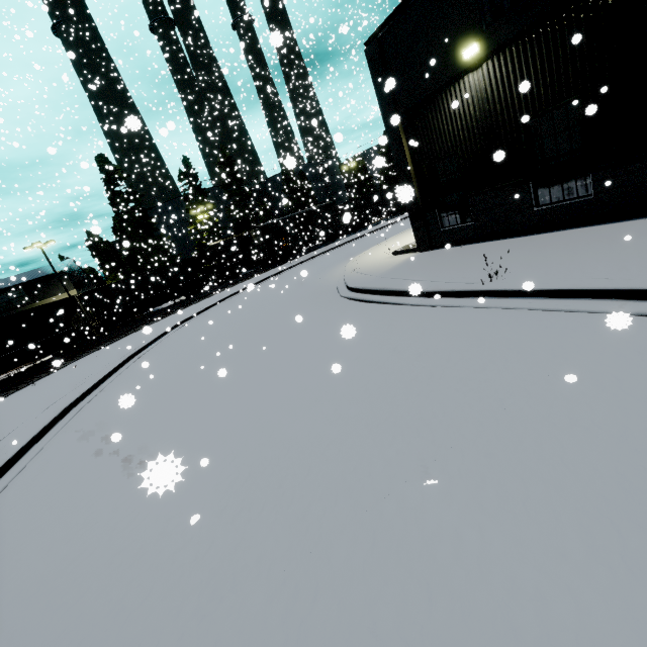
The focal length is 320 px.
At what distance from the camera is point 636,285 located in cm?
488

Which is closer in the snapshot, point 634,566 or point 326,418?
point 634,566

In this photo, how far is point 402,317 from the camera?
312 inches

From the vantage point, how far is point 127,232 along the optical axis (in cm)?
4281

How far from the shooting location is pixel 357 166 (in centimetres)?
5919

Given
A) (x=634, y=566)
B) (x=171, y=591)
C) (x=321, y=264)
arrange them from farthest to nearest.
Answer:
(x=321, y=264) > (x=171, y=591) > (x=634, y=566)

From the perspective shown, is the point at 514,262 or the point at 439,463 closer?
the point at 439,463

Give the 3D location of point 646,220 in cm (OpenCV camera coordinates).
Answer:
(753, -239, 754)

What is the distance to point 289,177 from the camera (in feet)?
171

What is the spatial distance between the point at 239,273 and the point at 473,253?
33.9 m

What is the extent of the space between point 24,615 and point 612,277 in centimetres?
918

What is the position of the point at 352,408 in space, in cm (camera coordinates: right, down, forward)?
(44, 131, 497)

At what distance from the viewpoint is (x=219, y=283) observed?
41.2m

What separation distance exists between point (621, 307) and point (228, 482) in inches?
245

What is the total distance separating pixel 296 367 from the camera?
735 centimetres

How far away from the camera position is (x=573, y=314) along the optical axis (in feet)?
17.3

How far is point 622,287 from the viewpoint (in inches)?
197

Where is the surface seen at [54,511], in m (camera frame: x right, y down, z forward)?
(-4.36, 3.03, 5.23)

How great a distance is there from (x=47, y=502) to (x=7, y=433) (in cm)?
643

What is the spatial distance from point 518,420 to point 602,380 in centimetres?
112

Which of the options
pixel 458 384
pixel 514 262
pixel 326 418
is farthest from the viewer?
pixel 514 262

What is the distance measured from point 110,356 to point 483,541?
19.4 m

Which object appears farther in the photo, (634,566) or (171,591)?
(171,591)
